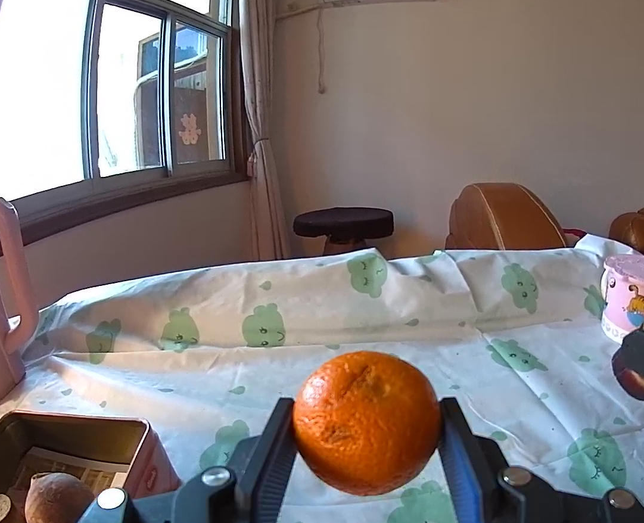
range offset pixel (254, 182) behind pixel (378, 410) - 2.2 meters
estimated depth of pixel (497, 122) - 2.1 meters
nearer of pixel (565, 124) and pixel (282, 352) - pixel (282, 352)
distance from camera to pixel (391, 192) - 2.4 meters
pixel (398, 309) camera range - 0.4 meters
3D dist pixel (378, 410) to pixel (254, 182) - 2.3 meters
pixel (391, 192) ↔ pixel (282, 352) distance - 2.2 meters
